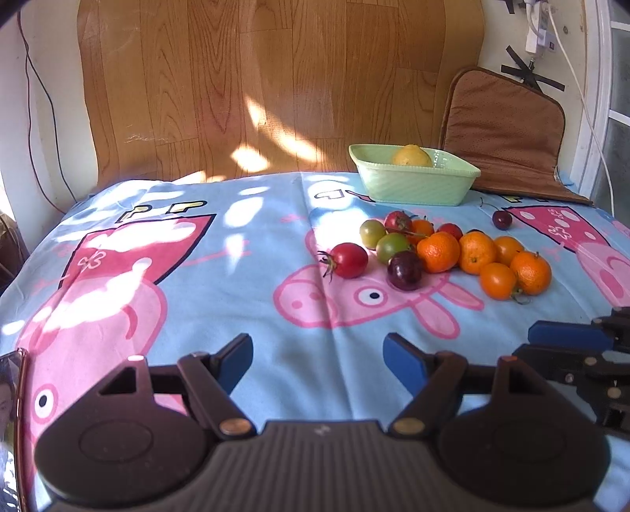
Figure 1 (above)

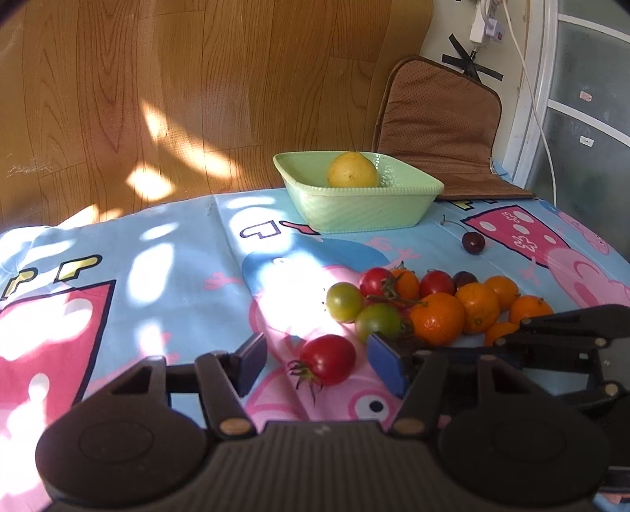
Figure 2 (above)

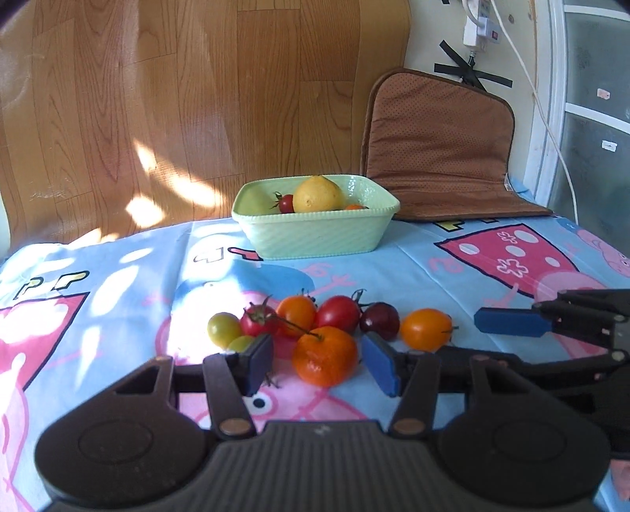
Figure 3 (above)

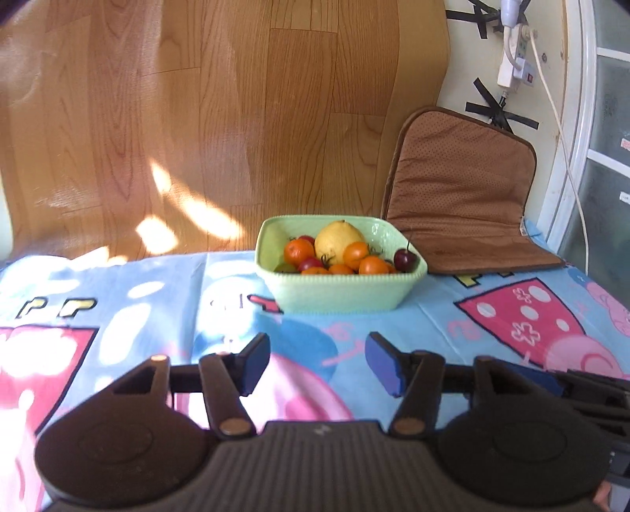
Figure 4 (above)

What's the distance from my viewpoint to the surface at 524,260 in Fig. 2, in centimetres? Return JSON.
{"estimate_cm": 28.6}
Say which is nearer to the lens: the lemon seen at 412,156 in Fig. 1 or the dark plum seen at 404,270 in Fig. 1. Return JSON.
{"estimate": "dark plum"}
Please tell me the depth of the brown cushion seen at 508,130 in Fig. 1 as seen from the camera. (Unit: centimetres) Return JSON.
{"estimate_cm": 47.9}
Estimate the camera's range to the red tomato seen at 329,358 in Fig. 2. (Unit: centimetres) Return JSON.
{"estimate_cm": 14.8}
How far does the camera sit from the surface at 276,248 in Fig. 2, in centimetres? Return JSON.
{"estimate_cm": 25.9}
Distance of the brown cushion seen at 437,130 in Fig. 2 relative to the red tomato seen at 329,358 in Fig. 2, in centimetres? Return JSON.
{"estimate_cm": 51.8}
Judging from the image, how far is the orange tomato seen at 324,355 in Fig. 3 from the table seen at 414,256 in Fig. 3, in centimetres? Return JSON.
{"estimate_cm": 18.4}
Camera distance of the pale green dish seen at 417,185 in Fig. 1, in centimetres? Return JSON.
{"estimate_cm": 33.8}
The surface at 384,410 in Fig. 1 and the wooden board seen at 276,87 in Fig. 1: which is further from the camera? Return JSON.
{"estimate": "wooden board seen at 276,87 in Fig. 1"}
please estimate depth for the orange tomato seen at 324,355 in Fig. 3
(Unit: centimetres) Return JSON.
{"estimate_cm": 15.5}
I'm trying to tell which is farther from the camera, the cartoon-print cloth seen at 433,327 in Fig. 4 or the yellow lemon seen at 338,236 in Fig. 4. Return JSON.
{"estimate": "yellow lemon"}
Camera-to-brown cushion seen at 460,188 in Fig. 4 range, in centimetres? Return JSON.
{"estimate_cm": 47.1}
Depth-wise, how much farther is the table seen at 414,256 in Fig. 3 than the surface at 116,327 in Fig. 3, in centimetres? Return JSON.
{"estimate_cm": 9.8}
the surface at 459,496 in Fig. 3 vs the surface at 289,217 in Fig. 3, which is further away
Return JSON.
{"estimate": "surface at 289,217 in Fig. 3"}
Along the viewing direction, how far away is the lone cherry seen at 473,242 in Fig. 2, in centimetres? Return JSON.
{"estimate_cm": 27.7}
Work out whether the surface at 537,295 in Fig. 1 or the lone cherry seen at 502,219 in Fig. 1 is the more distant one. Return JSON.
{"estimate": "lone cherry seen at 502,219 in Fig. 1"}
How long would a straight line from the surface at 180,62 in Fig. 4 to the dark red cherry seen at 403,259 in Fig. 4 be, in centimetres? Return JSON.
{"estimate_cm": 37.1}
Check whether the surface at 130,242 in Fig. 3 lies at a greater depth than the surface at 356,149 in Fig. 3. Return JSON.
{"estimate": false}
